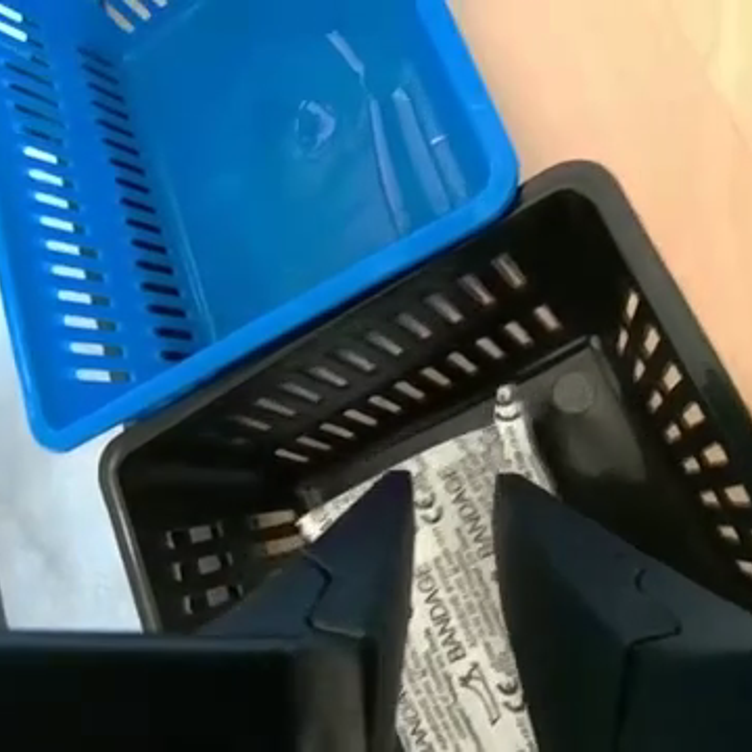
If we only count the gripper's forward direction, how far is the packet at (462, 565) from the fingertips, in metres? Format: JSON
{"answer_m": 0.034}
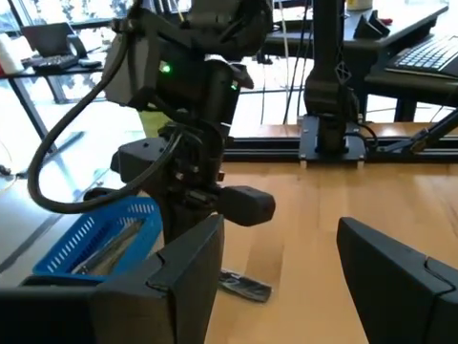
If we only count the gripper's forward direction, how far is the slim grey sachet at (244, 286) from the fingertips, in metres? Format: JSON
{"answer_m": 0.222}
